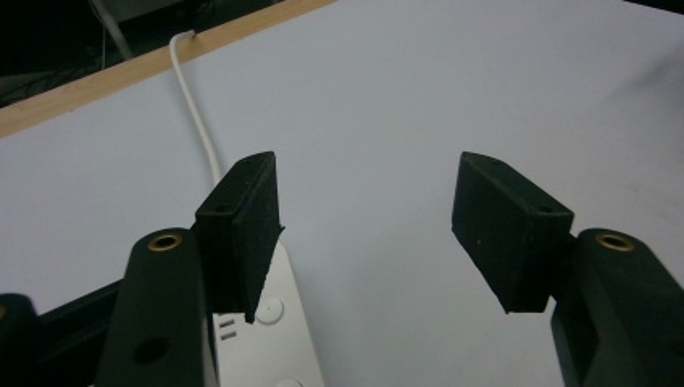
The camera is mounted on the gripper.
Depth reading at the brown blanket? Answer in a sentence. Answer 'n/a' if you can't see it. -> n/a
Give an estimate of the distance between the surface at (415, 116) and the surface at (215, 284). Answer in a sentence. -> They're about 284 mm apart.
